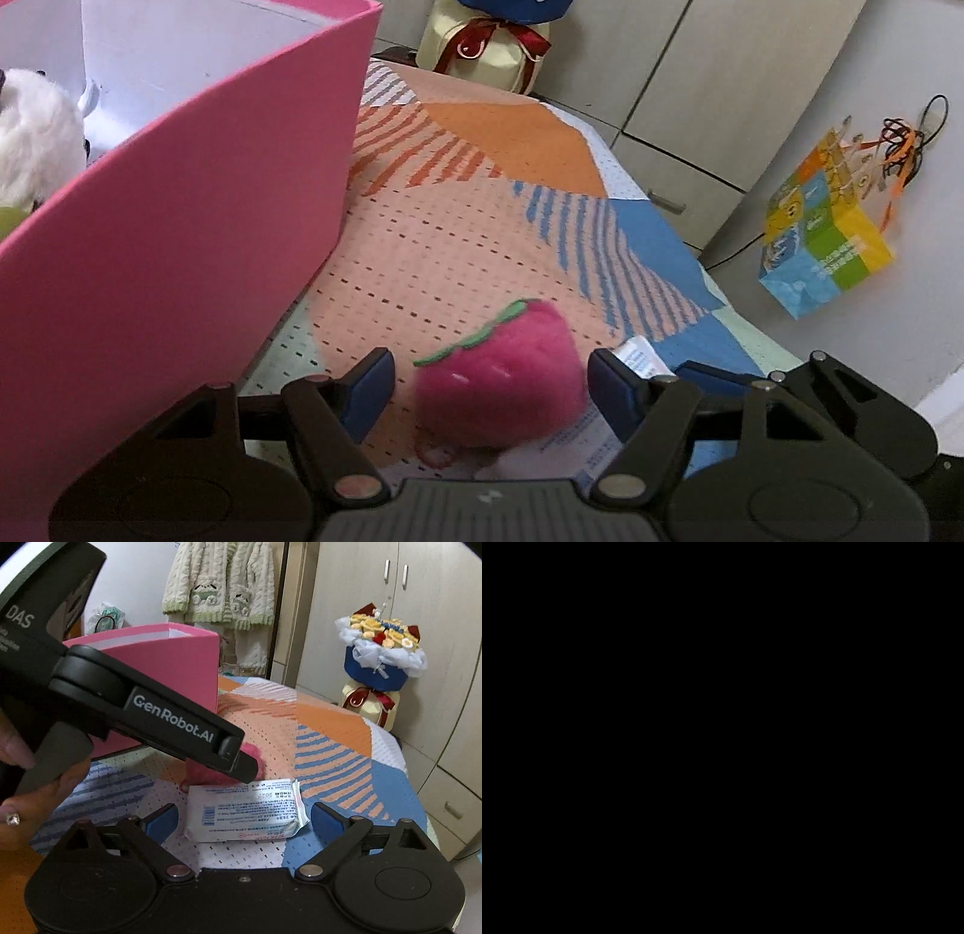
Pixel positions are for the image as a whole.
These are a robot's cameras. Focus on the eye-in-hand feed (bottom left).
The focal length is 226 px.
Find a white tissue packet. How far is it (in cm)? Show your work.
Location: (246, 808)
Endpoints: (186, 816), (304, 807)
Size in the image = √((304 - 186)² + (816 - 807)²) = 118 px
True size ≈ 8.2 cm
Distance = focal length · true size / size in the image = 226 · 8.2 / 118 = 15.7 cm
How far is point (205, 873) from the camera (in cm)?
5.8
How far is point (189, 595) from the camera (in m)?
0.81
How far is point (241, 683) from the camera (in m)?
0.47
